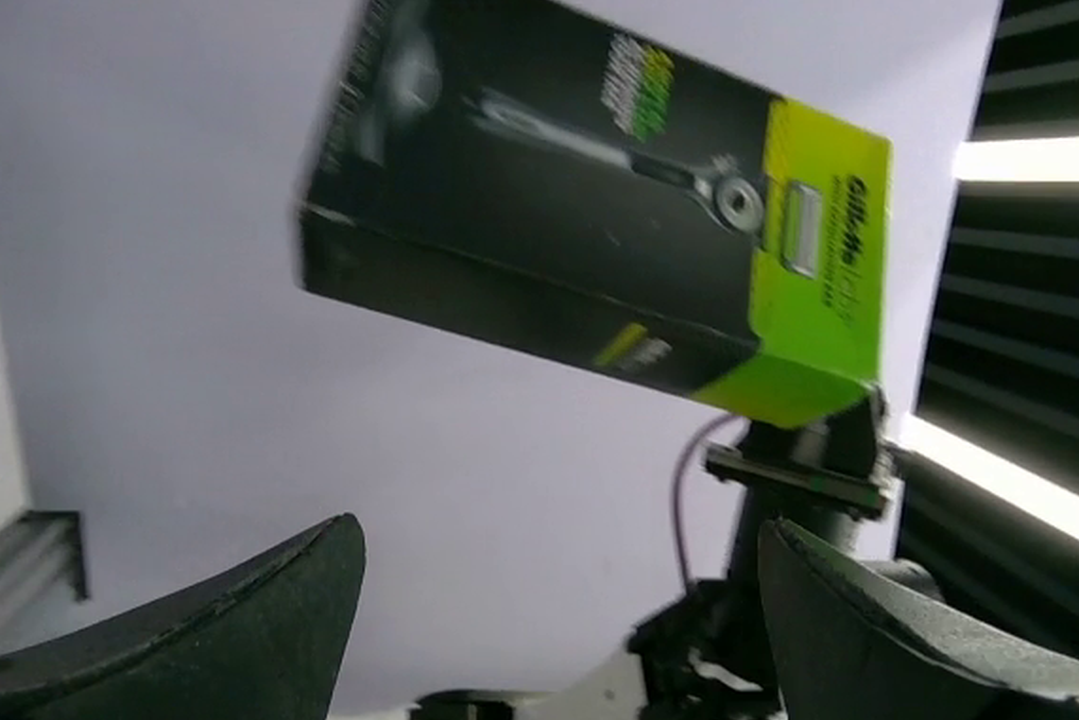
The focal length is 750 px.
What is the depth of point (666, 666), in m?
0.426
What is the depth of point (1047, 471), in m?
2.153
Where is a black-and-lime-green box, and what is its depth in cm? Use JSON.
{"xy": [543, 184], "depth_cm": 20.9}
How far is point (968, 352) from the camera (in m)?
2.347
